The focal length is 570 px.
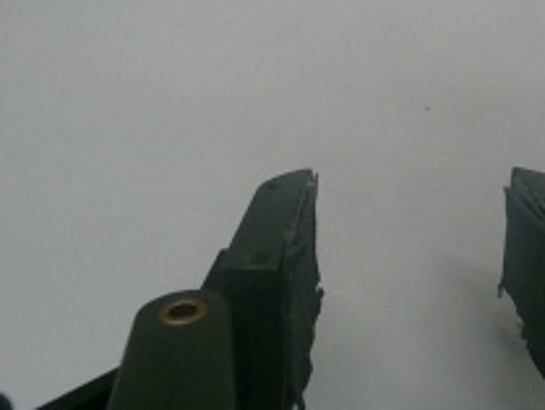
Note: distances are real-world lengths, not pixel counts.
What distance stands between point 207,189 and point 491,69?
85 mm

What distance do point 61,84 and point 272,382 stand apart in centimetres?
16.0

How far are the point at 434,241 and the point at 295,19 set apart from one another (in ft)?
0.309

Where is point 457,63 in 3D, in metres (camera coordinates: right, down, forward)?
(0.053, -0.040, 0.154)

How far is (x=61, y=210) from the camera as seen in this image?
17.2 cm

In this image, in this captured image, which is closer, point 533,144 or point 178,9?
point 533,144

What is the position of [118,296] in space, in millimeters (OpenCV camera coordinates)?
(-37, 23, 150)

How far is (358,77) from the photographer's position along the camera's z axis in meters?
0.163

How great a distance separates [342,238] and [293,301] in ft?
0.208

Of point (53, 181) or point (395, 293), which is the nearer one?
point (395, 293)

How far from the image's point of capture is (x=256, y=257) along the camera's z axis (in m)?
0.075

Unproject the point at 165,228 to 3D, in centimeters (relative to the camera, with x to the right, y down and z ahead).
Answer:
(-2.7, 0.6, 15.6)

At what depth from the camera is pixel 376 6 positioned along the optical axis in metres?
0.177

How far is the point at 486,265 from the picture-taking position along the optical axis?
122 millimetres

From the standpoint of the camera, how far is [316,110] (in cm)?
16.1

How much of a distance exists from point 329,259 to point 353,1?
0.093 meters

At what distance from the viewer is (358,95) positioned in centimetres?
16.0

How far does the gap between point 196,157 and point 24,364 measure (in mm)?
66

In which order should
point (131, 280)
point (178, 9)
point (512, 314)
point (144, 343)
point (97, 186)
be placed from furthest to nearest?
point (178, 9) → point (97, 186) → point (131, 280) → point (512, 314) → point (144, 343)

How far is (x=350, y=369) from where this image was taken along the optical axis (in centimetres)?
12.0

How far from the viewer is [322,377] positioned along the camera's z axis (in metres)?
0.122

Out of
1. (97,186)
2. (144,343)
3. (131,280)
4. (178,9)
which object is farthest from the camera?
(178,9)

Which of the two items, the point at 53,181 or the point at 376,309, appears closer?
the point at 376,309
